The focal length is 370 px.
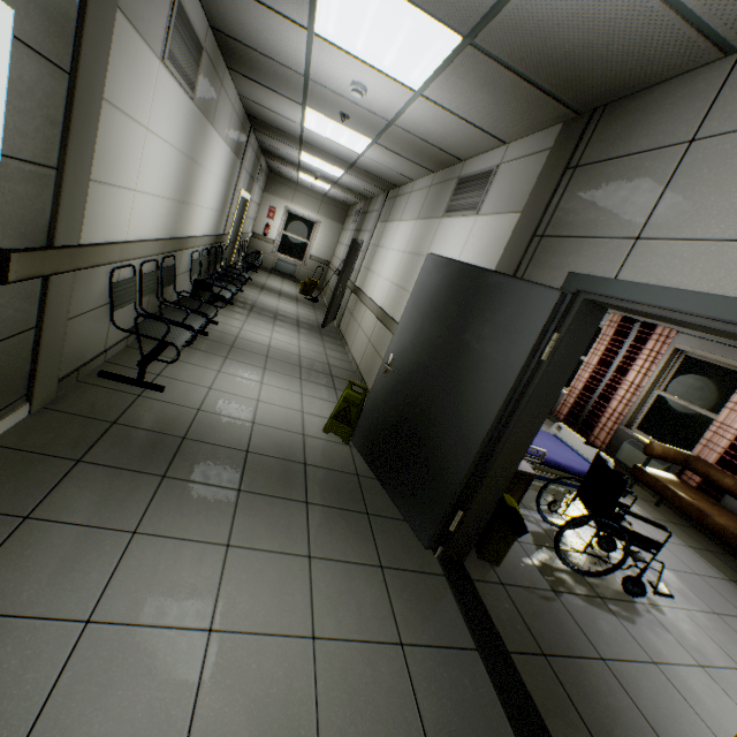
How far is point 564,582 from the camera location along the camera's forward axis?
120 inches

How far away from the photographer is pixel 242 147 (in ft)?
23.1

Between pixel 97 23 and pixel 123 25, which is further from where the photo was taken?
pixel 123 25

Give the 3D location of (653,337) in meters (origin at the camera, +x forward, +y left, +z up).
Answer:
(6.71, -5.19, 0.56)

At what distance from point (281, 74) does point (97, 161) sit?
8.57 ft

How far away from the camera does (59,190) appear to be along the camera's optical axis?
2145 mm

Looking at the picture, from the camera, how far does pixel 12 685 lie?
51.4 inches

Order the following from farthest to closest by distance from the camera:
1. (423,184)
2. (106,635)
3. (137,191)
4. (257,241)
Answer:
(257,241), (423,184), (137,191), (106,635)

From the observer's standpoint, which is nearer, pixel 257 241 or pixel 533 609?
pixel 533 609

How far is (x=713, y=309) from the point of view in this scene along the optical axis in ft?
4.92

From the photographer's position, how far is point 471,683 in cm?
195

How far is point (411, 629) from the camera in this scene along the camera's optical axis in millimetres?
2113

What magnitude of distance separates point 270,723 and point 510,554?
231 cm

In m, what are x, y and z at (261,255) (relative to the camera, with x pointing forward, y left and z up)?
(13.20, 3.81, 4.06)

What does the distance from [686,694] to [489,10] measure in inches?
174

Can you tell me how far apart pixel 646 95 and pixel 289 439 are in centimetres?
357

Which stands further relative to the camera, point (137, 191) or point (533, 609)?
point (137, 191)

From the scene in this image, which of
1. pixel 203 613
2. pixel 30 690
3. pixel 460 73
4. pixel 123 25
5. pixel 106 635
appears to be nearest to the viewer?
pixel 30 690

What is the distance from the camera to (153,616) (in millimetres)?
1677

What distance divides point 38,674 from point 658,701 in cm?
329

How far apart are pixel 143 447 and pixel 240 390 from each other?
56.9 inches

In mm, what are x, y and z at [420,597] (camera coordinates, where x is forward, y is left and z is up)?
(2354, -335, -1460)

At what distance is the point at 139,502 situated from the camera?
87.4 inches
